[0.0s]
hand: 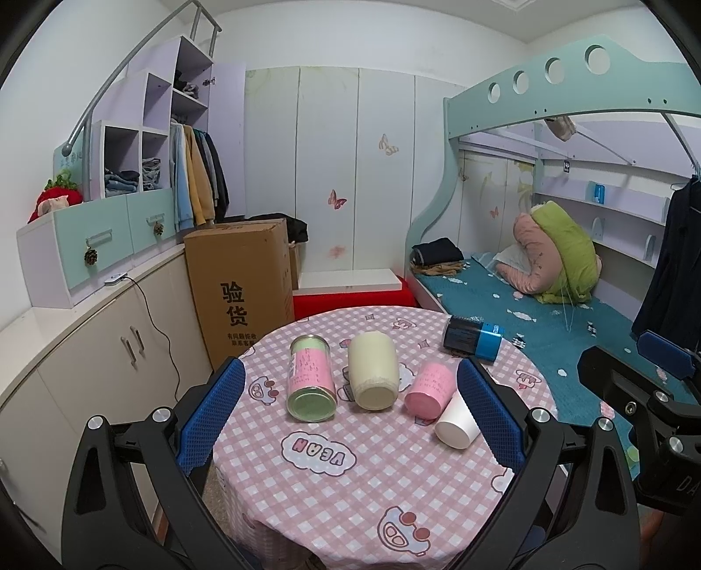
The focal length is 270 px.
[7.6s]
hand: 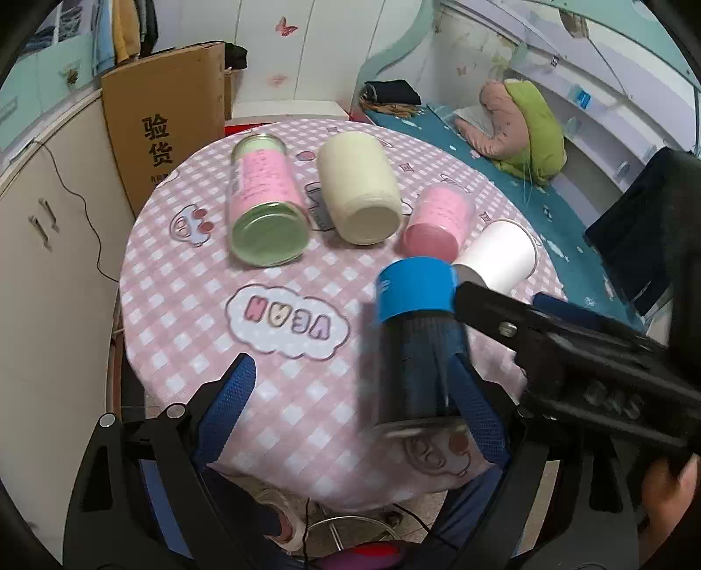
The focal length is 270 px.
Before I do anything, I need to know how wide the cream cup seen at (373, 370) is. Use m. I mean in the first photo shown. 0.073 m.
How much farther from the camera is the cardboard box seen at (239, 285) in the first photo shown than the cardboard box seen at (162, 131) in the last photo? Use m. 0.435 m.
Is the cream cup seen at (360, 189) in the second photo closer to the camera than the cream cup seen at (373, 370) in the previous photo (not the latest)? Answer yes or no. Yes.
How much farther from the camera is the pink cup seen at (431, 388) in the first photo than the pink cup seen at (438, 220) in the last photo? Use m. 0.095 m.
